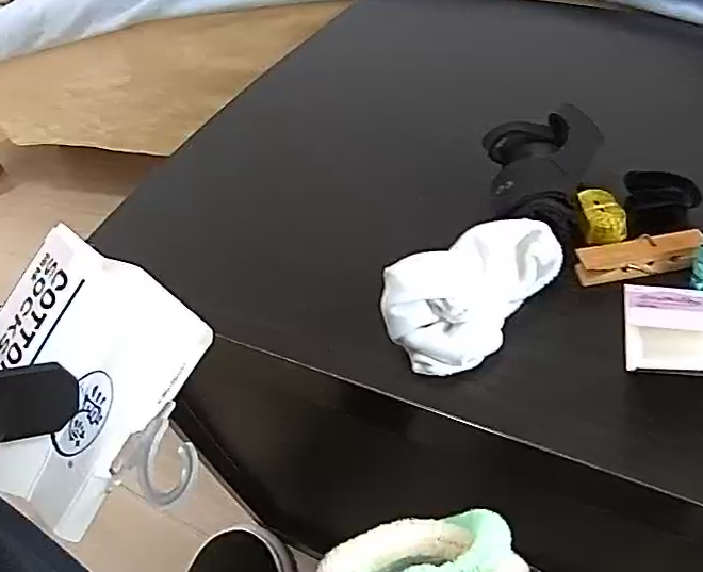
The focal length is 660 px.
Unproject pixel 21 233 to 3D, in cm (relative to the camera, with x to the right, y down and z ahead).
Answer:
(-68.4, -13.8, 124.7)

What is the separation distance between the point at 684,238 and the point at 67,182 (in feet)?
4.343

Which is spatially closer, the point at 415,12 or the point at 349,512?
the point at 349,512

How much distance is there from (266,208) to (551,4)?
1.014 feet

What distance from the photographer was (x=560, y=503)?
28.4 centimetres

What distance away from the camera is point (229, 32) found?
2.346ft

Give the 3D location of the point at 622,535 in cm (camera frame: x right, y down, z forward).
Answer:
(12.7, 11.4, 27.2)

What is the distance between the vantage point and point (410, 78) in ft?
1.431

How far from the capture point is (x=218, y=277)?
0.332 m

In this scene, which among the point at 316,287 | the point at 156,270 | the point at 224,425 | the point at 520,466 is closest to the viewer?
the point at 520,466

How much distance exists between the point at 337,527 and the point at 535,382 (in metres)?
0.354

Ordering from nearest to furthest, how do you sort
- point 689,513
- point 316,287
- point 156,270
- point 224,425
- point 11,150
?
point 689,513 < point 316,287 < point 156,270 < point 224,425 < point 11,150

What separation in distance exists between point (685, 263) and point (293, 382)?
18.3cm

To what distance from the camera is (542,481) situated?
0.764 ft

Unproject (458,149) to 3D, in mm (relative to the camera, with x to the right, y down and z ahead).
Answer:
(58, -78, 361)

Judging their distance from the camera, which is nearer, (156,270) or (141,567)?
(156,270)

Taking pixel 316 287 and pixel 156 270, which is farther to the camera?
pixel 156 270

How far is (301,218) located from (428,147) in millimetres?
84

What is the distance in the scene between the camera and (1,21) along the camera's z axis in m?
0.949

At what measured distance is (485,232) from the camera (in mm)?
258

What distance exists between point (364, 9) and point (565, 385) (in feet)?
1.434

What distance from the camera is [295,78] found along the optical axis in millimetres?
479

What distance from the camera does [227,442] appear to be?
19.92 inches
